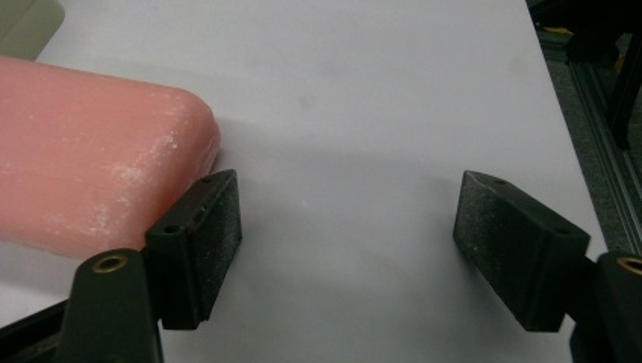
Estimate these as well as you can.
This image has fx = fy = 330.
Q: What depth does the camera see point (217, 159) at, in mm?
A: 118 mm
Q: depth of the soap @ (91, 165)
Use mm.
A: 83 mm
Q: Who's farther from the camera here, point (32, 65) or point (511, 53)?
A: Point (511, 53)
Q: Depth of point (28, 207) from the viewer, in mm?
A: 78 mm
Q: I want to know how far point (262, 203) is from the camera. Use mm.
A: 110 mm
